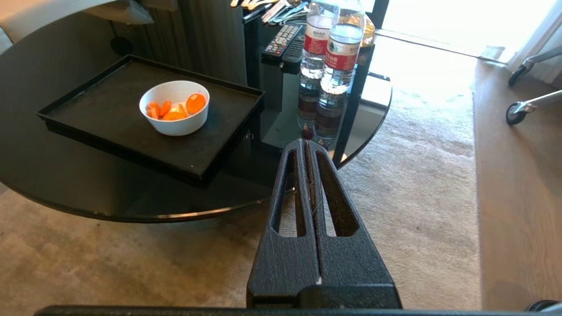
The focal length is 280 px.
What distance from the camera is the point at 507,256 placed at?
2.813ft

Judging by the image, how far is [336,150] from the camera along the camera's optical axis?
20.07 inches

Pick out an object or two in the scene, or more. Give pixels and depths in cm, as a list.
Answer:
- tray (109, 110): 54.2 cm
- scraps (175, 110): 52.8 cm

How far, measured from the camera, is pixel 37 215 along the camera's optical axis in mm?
860

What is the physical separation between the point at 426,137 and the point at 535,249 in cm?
51.3

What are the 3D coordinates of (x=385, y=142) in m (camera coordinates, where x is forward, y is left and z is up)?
(1.142, -0.410, 0.069)

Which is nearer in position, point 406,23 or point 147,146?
point 147,146

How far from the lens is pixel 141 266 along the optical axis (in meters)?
0.776

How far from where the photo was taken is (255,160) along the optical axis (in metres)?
0.479

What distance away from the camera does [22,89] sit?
22.86 inches

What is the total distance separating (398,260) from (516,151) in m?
0.776

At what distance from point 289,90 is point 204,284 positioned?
551 mm

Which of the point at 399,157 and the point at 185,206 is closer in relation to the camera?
the point at 185,206

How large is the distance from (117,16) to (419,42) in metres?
1.619

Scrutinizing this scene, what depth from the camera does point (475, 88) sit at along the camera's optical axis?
141.5cm

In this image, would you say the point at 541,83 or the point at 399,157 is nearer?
the point at 399,157

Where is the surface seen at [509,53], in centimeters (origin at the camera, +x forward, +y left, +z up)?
(154.0, -123.5, 58.4)

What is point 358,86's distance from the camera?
64.8 centimetres
